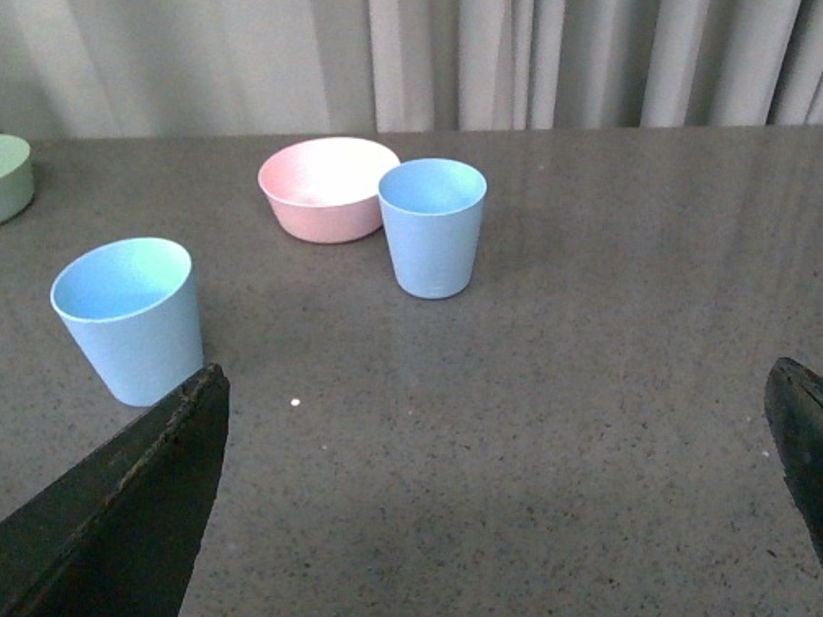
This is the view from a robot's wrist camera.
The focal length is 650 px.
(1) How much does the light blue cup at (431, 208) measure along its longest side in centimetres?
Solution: ~10.5 centimetres
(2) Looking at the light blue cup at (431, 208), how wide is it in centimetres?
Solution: ~6.6 centimetres
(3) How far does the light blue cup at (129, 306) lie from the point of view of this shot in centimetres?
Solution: ~41.0 centimetres
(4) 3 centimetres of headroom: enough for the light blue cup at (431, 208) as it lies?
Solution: no
